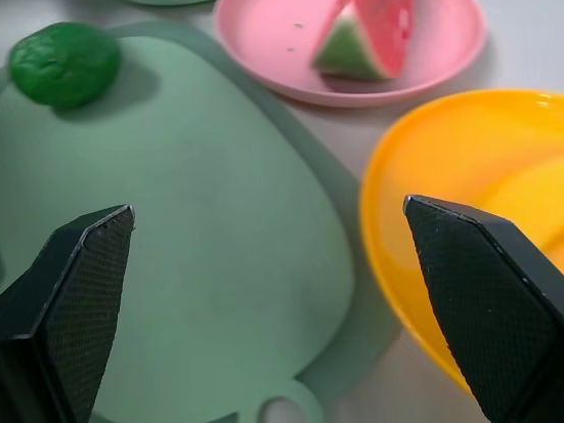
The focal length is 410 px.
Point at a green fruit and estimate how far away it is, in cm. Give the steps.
Pixel: (64, 65)
Edges: (8, 65), (120, 65)
Size in the image = 120 - 8 = 112 px
Actual size ≈ 6.8 cm
Depth = focal length × actual size / size in the image = 410 × 6.8 / 112 = 24.9 cm
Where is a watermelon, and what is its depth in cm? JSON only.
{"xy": [364, 36], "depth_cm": 22.7}
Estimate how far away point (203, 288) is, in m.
0.200
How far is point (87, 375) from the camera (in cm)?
7.0
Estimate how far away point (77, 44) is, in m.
0.255
